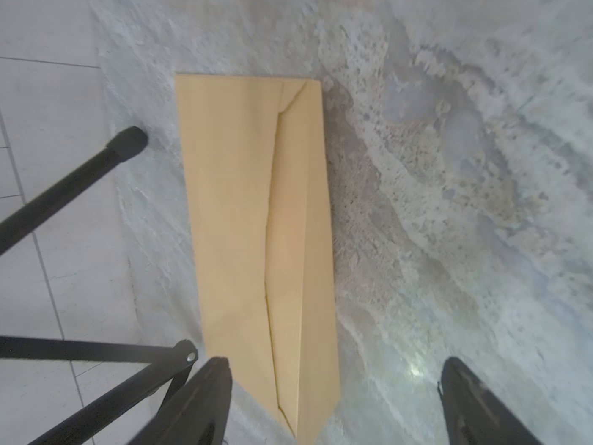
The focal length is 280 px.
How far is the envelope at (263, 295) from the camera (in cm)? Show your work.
Real span ≈ 21.2 cm
Edge pixels: (247, 77), (273, 417)
Span in pixels = √((273 - 247)² + (417 - 77)²) = 341 px
Distance = focal length × real span / span in pixels = 280 × 21.2 / 341 = 17.4 cm
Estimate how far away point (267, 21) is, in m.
0.137
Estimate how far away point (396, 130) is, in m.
0.111
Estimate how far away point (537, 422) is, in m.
0.106
